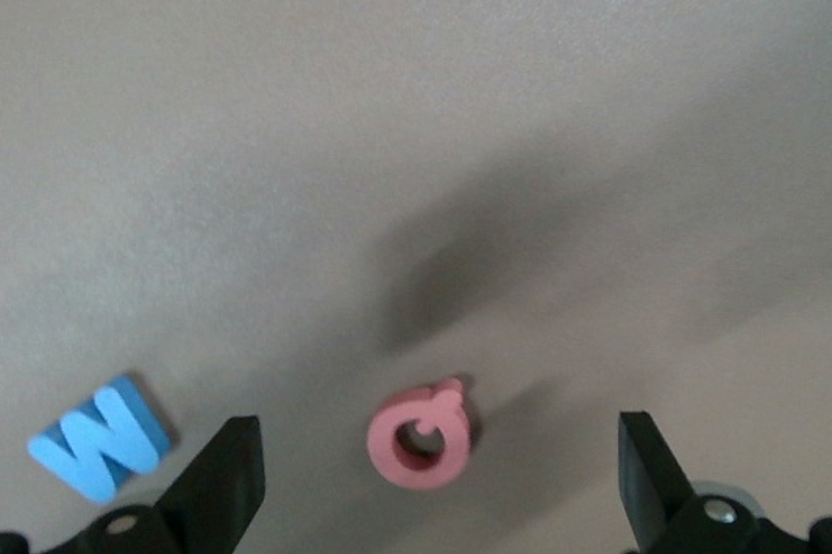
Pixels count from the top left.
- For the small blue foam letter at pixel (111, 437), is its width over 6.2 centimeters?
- no
